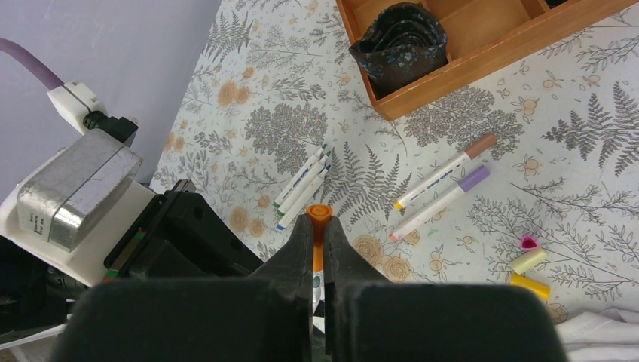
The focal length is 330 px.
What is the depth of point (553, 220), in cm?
29.3
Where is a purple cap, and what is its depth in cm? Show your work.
Position in the image: (480, 173)
Edges: (461, 188), (487, 168)
Apparent size = √((487 − 461)² + (188 − 168)²) = 33 px
Physical size ≈ 3.1 cm
Distance = focal length × physical size ÷ apparent size = 330 × 3.1 ÷ 33 = 31.0 cm
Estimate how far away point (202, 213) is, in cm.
19.0
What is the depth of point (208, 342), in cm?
3.1
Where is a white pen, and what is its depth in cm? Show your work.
Position in the image: (318, 180)
Edges: (278, 229), (330, 165)
Apparent size = √((330 − 278)² + (229 − 165)²) = 82 px
Physical size ≈ 11.1 cm
Distance = focal length × physical size ÷ apparent size = 330 × 11.1 ÷ 82 = 44.7 cm
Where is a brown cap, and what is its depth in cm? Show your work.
Position in the image: (487, 141)
Edges: (468, 155), (495, 136)
Apparent size = √((495 − 468)² + (155 − 136)²) = 33 px
Physical size ≈ 3.1 cm
Distance = focal length × physical size ÷ apparent size = 330 × 3.1 ÷ 33 = 31.0 cm
